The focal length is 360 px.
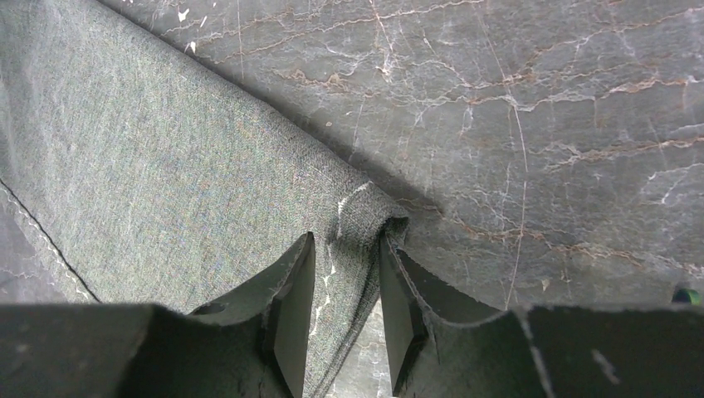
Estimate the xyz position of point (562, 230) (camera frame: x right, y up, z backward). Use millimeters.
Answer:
(80, -12, -135)

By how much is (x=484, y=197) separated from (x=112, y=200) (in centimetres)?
28.5

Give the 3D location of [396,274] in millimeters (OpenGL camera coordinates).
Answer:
(13, -21, -102)

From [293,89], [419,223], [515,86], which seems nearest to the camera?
[515,86]

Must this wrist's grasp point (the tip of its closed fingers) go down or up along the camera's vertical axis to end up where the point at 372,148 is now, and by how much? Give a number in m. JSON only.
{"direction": "up", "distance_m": 0.042}

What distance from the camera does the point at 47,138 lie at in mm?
341

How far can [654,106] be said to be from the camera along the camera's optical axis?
0.396 ft

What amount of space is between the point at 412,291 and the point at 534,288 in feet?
0.260

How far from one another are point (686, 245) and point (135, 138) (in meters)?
0.319

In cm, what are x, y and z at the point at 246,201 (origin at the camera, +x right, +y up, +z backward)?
(-6.2, -0.1, -21.7)

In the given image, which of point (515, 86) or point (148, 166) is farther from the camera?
point (148, 166)

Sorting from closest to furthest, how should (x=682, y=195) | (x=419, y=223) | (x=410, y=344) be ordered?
(x=410, y=344), (x=682, y=195), (x=419, y=223)

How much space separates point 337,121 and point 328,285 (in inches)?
3.30

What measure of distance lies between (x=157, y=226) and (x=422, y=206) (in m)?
0.200

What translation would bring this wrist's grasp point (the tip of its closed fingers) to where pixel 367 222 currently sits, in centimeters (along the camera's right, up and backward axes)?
(0.9, 0.6, -1.6)

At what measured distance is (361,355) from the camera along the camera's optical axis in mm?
178

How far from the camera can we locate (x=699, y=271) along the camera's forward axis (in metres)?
0.116

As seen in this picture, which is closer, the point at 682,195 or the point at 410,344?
the point at 410,344

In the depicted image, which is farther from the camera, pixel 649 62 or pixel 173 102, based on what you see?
pixel 173 102

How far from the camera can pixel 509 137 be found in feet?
0.469

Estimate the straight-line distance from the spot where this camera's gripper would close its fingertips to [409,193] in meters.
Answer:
0.038

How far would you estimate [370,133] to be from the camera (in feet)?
0.567

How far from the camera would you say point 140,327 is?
32mm

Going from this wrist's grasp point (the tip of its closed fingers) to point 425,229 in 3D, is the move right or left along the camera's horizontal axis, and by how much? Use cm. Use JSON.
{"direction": "right", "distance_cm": 3.5}

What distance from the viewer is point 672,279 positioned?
4.69 inches

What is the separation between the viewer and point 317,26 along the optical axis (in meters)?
0.187

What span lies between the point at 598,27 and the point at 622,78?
0.020m
